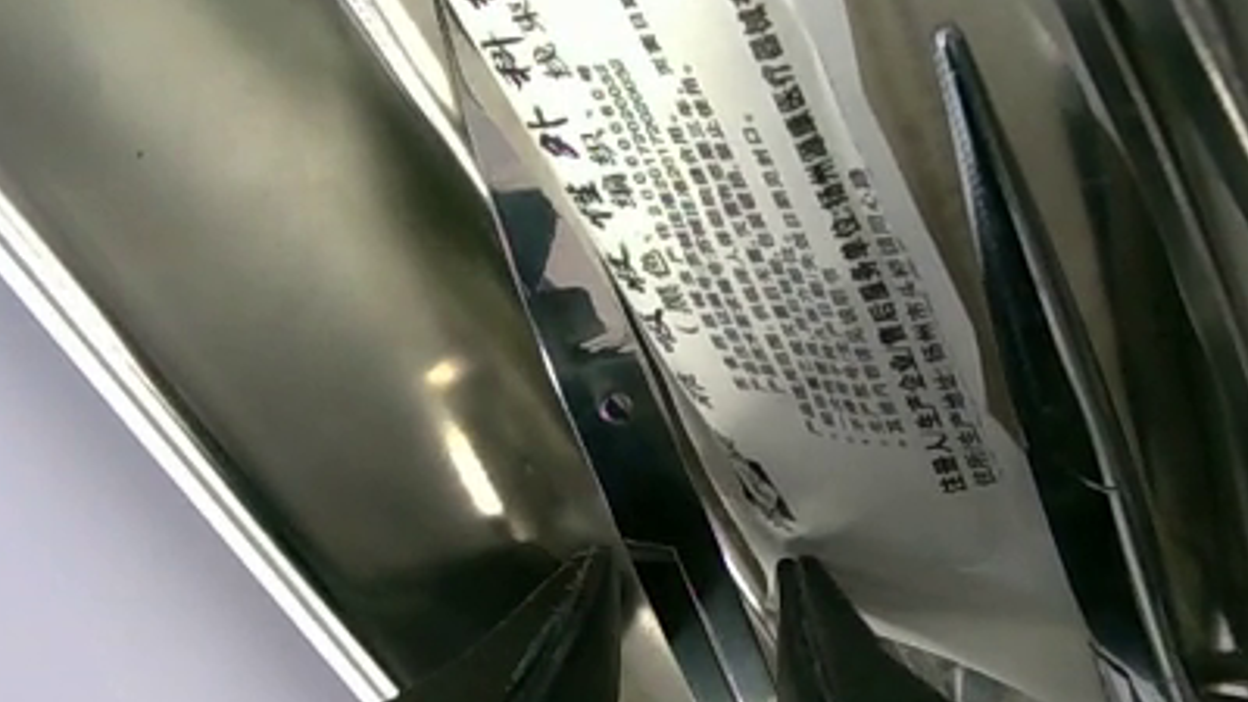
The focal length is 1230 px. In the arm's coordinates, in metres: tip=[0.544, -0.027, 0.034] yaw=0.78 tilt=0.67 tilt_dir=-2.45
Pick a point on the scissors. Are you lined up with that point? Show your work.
Scissors: at (634, 444)
Going straight down, the gripper lands at: (700, 575)
Error right in the image: about -0.008 m
Error up in the image: about 0.019 m
Image right, in the arm's axes = (cos(yaw), sin(yaw)) = (cos(0.78), sin(0.78)) = (0.711, 0.703)
Image up, in the arm's axes = (-sin(yaw), cos(yaw)) = (-0.703, 0.711)
Move = error right * image right + error up * image up = -0.008 * (0.711, 0.703) + 0.019 * (-0.703, 0.711) = (-0.019, 0.008) m
New position = tip + move = (0.544, -0.027) + (-0.019, 0.008) = (0.525, -0.019) m
Length of the move = sqrt((-0.019)^2 + 0.008^2) = 0.021 m
Lined up (within 0.02 m)? 0.021 >= 0.02, so no
